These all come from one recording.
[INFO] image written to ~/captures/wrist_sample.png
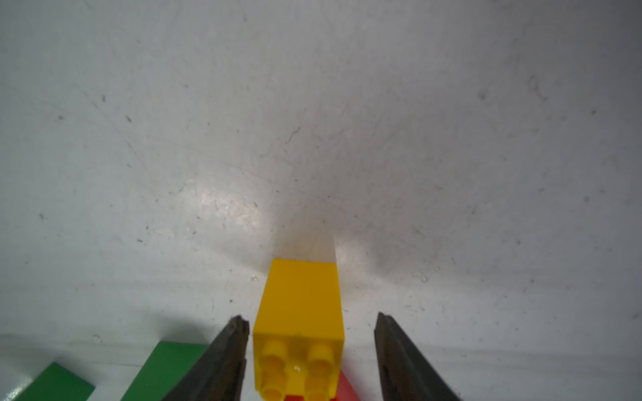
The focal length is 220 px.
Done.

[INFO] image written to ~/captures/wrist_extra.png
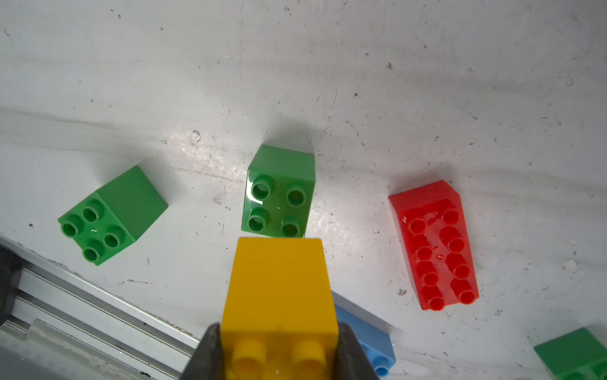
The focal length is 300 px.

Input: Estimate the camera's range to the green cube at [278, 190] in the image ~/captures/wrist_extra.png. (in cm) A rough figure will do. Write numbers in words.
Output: Fourteen centimetres
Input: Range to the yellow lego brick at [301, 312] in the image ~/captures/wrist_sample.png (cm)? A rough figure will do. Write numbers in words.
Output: Nine centimetres
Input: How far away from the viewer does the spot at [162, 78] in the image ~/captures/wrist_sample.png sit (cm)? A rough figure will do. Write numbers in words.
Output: Eight centimetres
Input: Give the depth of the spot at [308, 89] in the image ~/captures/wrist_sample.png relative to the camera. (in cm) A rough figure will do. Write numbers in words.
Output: Eight centimetres
